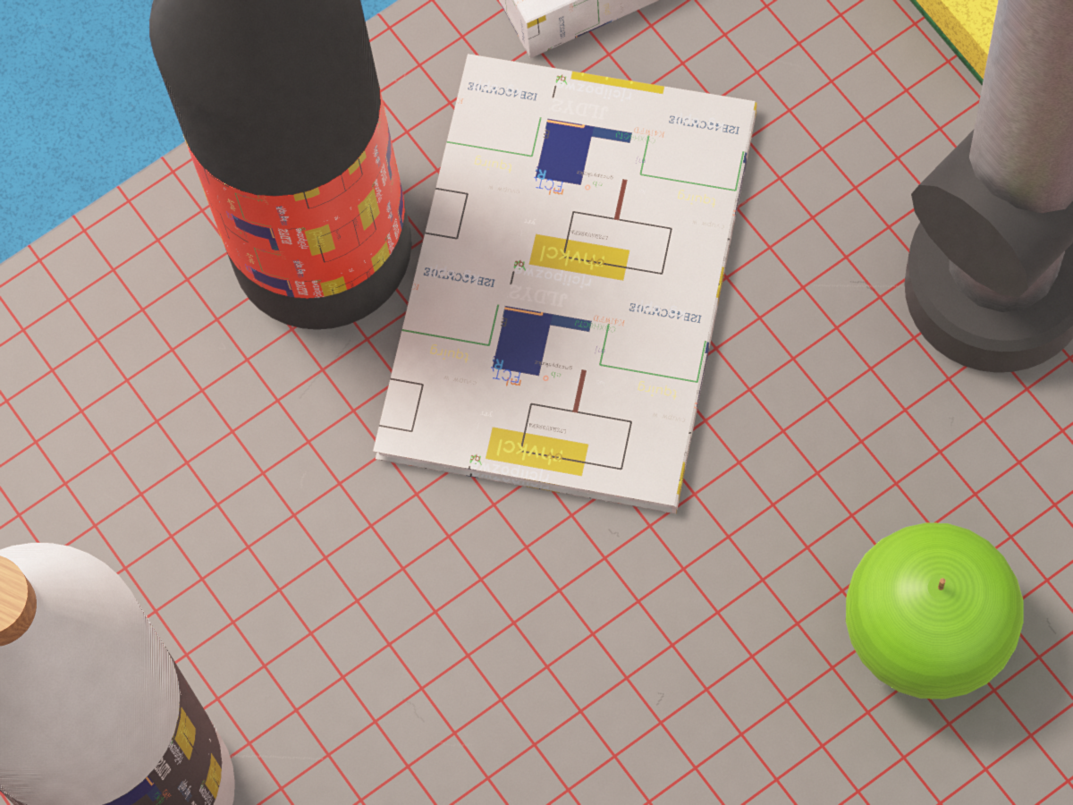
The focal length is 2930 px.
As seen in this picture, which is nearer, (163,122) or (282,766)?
(282,766)

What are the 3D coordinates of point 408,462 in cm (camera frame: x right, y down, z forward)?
(-6.0, 2.8, 137.8)

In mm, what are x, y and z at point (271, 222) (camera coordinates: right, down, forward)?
(-116, -79, 1286)

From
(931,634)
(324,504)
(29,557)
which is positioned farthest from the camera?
(324,504)

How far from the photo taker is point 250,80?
3.855 ft

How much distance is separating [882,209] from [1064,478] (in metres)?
0.159

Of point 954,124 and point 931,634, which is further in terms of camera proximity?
point 954,124

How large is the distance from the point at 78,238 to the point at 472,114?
7.93 inches

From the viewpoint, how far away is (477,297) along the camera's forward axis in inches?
54.87

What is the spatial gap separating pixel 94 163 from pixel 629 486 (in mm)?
908

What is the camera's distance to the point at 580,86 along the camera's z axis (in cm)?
143.0

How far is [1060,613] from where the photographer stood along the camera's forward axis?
133.9cm

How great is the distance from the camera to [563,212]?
1.407m

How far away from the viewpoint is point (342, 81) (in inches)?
47.18

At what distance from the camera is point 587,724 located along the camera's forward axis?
133.1cm

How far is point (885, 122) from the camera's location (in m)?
1.428

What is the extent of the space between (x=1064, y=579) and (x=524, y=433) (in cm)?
25.8

